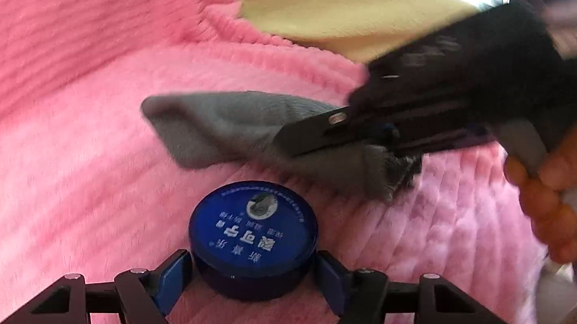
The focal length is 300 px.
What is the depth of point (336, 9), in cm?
38.7
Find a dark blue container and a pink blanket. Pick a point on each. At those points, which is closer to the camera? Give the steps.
Dark blue container: at (252, 233), depth ~ 13.2 cm
Pink blanket: at (55, 24), depth ~ 23.4 cm
Depths: 13.2 < 23.4
Closer to the camera: dark blue container
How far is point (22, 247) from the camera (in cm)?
14.9
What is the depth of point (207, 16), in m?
0.41
